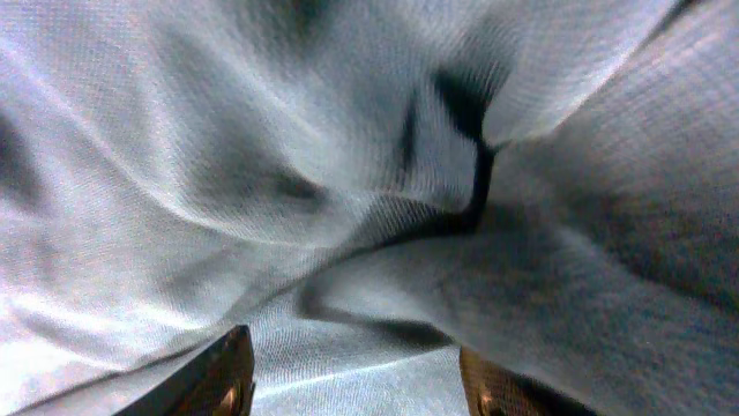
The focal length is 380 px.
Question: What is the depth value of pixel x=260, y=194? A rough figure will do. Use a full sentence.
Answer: Looking through the camera, pixel x=260, y=194 is about 12 cm away.

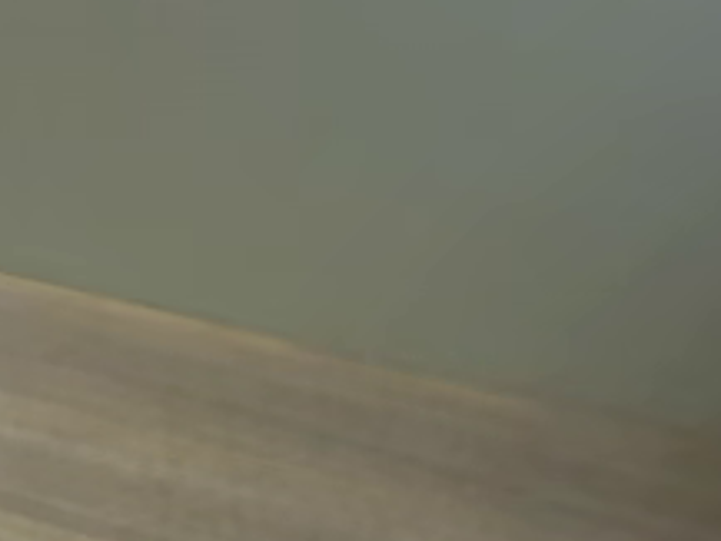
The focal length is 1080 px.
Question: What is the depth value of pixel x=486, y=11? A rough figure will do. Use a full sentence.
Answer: Looking through the camera, pixel x=486, y=11 is about 57 cm away.

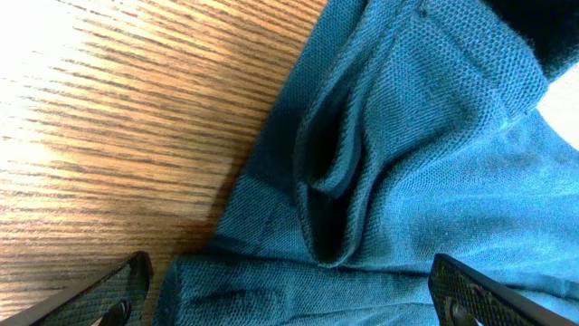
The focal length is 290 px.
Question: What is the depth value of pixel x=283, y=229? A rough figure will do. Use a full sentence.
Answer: Looking through the camera, pixel x=283, y=229 is about 11 cm away.

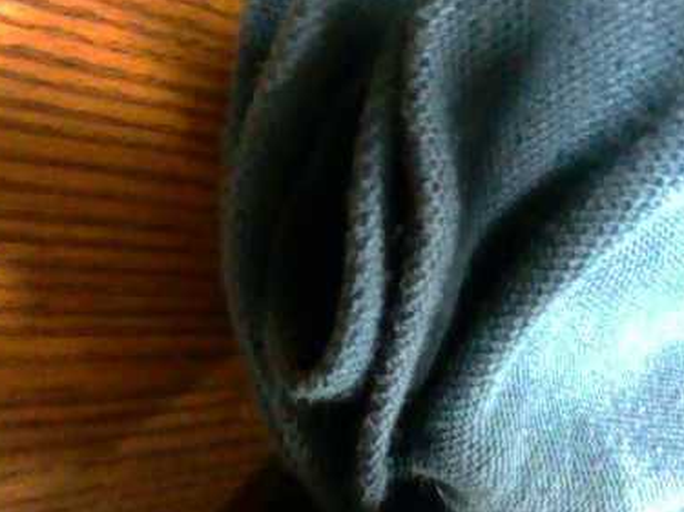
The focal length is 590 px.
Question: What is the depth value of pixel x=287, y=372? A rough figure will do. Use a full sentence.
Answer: Looking through the camera, pixel x=287, y=372 is about 7 cm away.

